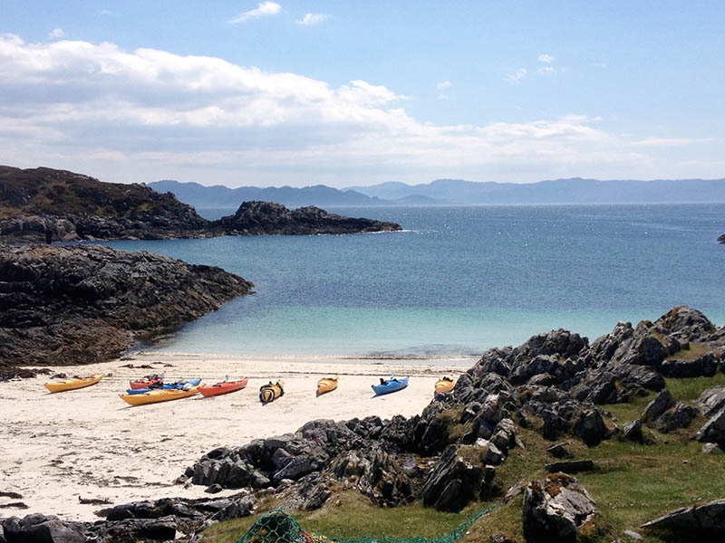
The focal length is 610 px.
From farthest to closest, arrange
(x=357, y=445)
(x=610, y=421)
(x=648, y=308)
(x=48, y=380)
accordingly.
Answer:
1. (x=648, y=308)
2. (x=48, y=380)
3. (x=357, y=445)
4. (x=610, y=421)

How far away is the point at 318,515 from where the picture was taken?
18.7 meters

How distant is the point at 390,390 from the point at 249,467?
1537 centimetres

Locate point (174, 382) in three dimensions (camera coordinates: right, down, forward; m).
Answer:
(-13.19, 7.79, 42.94)

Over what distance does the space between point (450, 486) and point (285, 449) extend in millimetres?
9595

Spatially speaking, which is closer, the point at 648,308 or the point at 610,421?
the point at 610,421

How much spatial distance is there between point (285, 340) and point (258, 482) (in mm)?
33198

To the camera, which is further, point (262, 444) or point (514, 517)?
point (262, 444)

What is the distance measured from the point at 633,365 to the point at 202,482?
19.0 meters

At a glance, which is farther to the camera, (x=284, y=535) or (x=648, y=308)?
(x=648, y=308)

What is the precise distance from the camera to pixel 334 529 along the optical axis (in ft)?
57.2

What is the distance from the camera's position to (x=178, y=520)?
21.5m

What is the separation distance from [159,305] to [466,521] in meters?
57.0

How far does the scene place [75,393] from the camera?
41156mm

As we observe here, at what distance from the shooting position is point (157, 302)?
225 ft

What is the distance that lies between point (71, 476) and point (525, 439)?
19.2 metres

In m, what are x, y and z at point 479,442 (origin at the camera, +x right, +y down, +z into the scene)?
(4.18, 6.08, 21.78)

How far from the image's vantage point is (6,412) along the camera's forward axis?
3656 cm

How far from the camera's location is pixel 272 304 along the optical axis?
76.6 m

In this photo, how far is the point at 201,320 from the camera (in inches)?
2697

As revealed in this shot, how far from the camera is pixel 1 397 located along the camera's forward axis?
39562 mm

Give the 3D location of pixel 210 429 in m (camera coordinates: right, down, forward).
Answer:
(-8.22, 8.57, 33.16)

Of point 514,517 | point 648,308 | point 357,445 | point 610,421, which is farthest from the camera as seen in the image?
point 648,308
